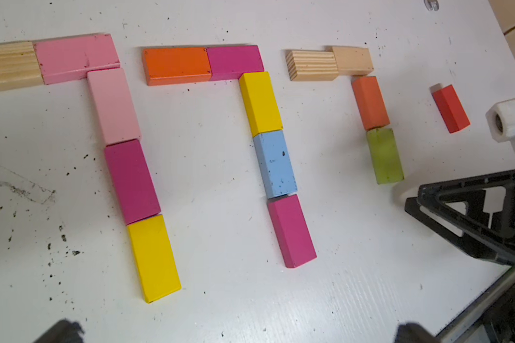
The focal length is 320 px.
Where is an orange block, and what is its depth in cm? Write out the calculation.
Position in the image: (370, 102)
Opposite edges: (362, 76), (378, 127)
Size in pixels = sqrt((378 - 362)^2 + (127 - 76)^2) = 53 px
Actual size ≈ 6.1 cm
Distance from the camera = focal length * actual size / size in pixels = 320 * 6.1 / 53 = 36.8 cm
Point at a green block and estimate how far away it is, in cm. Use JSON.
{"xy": [384, 156], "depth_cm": 38.7}
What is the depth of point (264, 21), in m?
0.373
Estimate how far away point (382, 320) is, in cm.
33.5
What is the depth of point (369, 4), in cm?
45.4
